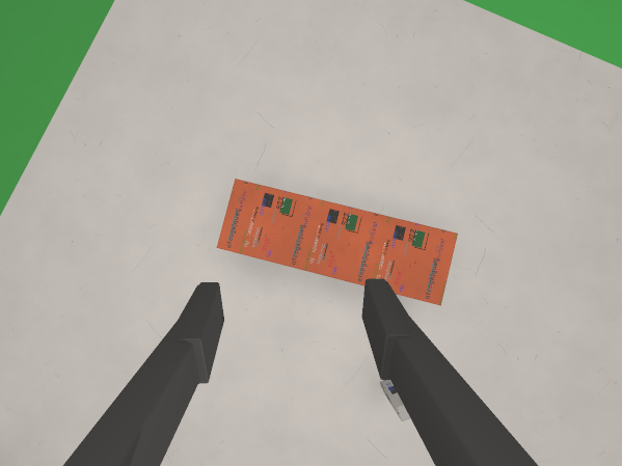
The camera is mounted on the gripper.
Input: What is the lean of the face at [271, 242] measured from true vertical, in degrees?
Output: 90
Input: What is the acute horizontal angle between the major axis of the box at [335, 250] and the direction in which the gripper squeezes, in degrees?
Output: 16
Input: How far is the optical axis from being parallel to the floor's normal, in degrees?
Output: 5
